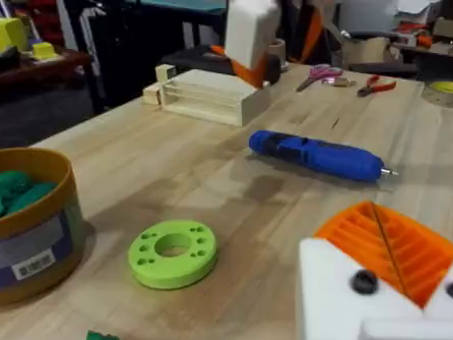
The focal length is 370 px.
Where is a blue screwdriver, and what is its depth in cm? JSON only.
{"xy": [315, 158], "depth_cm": 52.4}
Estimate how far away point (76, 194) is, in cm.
36.3
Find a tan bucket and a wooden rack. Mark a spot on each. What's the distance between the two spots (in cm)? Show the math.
Tan bucket: at (21, 234), depth ≈ 30.6 cm
Wooden rack: at (209, 97), depth ≈ 69.8 cm
Difference in the image plane ≈ 22.3 cm
Depth difference = 69.8 - 30.6 = 39.2 cm
Straight-line distance = √(difference in the image plane² + depth difference²) = √(22.3² + 39.2²) = 45.1 cm
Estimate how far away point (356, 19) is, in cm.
210.9
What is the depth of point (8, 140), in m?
2.499
